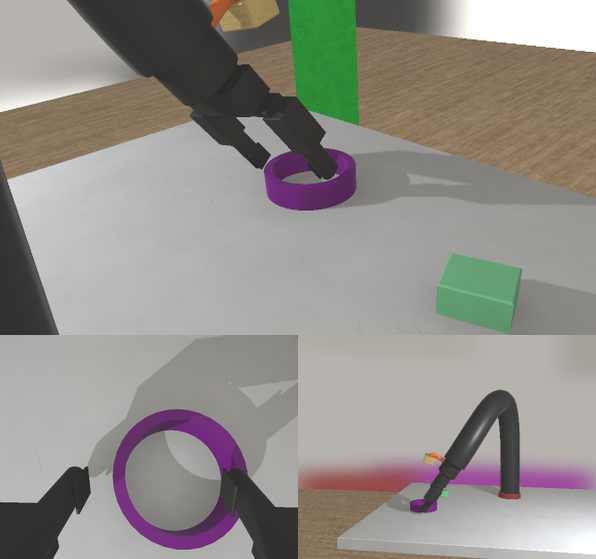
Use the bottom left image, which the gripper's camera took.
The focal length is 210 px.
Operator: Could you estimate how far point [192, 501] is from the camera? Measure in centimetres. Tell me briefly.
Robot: The depth of point [192, 501] is 16.2 centimetres.
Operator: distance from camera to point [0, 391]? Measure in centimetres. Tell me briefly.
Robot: The distance between the lens and point [0, 391] is 16.1 centimetres.
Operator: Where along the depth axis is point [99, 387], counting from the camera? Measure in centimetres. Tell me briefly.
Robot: Measured from the camera, point [99, 387] is 17.3 centimetres away.
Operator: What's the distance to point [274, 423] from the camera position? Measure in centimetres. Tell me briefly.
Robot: From the lens, point [274, 423] is about 18.8 centimetres away.
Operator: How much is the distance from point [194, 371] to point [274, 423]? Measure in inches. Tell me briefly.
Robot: The estimated distance from point [274, 423] to point [194, 371] is 3.3 inches.
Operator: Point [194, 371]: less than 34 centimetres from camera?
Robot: Yep
